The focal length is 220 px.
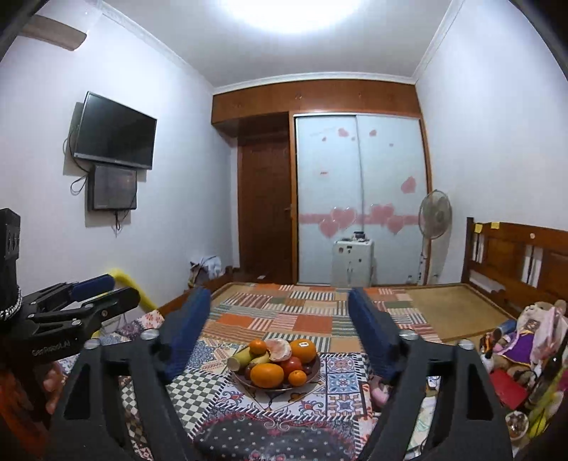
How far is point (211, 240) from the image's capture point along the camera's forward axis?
2.626 meters

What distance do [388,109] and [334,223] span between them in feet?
4.891

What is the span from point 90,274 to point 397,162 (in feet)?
9.410

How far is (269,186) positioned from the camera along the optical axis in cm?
302.3

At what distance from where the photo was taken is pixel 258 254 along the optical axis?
3.162 meters

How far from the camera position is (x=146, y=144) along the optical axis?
1.363 m

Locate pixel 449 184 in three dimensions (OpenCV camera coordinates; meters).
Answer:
(1.602, -0.474, 1.545)

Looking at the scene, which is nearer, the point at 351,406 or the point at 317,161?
the point at 351,406

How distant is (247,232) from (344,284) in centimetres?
169.7

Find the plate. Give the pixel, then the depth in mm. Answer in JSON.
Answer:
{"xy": [315, 371], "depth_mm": 389}

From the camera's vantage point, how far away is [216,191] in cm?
270.8

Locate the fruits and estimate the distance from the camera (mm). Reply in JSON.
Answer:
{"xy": [267, 375], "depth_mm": 340}

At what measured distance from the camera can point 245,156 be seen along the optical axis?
3.073 meters

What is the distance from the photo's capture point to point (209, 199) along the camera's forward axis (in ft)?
8.406

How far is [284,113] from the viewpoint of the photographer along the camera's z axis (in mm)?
2268

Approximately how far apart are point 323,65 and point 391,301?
7.944ft

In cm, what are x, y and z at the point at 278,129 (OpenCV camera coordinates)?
(1.4, -145.5, 276.9)

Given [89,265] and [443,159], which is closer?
[89,265]

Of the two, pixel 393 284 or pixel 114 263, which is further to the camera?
pixel 393 284
